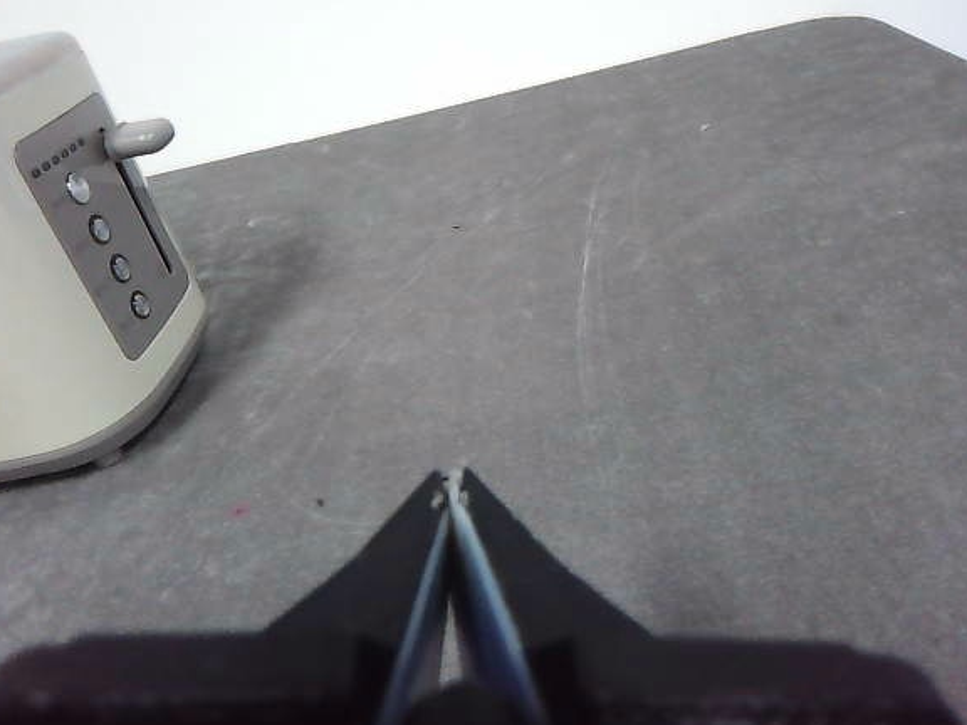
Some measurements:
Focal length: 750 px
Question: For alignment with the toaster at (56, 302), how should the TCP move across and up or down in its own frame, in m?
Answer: 0.174 metres left and 0.033 metres down

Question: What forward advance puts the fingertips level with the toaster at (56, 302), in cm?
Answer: 21.5 centimetres

